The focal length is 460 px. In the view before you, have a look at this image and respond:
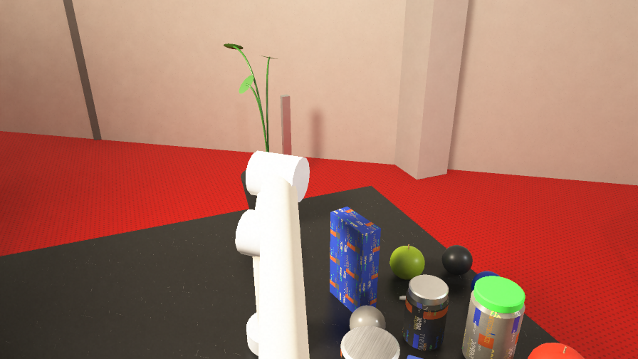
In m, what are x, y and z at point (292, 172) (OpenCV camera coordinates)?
(-0.036, -0.010, 0.610)

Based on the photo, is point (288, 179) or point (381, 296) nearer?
point (288, 179)

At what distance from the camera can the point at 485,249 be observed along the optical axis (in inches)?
85.77

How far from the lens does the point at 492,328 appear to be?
632 millimetres

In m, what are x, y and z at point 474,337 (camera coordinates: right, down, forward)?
(0.223, 0.227, 0.658)

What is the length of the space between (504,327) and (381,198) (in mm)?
577

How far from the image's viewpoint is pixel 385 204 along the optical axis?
1.147m

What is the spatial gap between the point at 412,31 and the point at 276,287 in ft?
8.089

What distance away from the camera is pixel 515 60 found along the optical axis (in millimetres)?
2679

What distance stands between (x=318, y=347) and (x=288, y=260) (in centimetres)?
26.9

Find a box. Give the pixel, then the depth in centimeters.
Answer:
(354,258), 74.0 centimeters

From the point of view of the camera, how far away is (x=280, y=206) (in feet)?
1.872

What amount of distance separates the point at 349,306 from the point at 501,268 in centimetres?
147.5

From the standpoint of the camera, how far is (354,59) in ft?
9.465

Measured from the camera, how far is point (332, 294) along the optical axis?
831mm

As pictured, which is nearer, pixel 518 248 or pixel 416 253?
pixel 416 253

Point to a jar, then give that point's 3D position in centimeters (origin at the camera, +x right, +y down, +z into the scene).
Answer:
[493, 319], at (23.9, 19.1, 62.6)

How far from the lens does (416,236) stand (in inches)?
39.77

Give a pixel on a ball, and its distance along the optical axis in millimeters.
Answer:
[457, 260], 852 millimeters

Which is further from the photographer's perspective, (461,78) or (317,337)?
(461,78)
